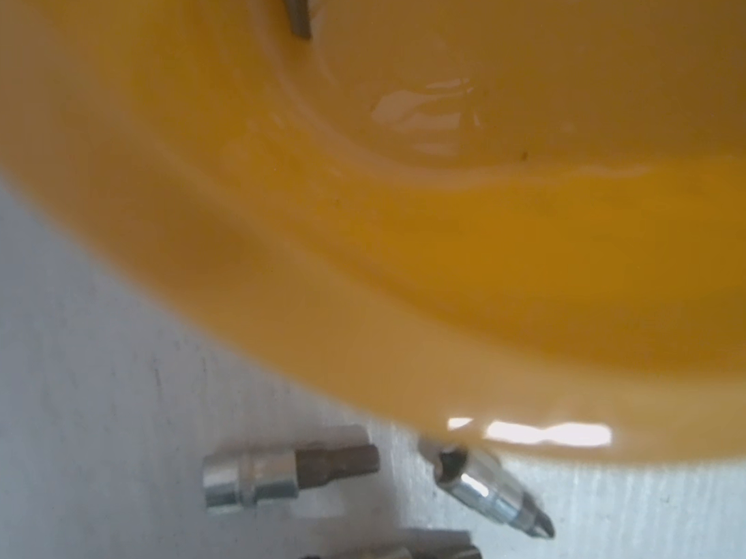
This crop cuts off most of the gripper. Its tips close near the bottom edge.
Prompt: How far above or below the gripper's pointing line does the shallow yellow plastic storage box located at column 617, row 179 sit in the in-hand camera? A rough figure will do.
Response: Up 3 inches

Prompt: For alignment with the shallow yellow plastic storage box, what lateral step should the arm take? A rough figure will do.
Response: Right 2 inches

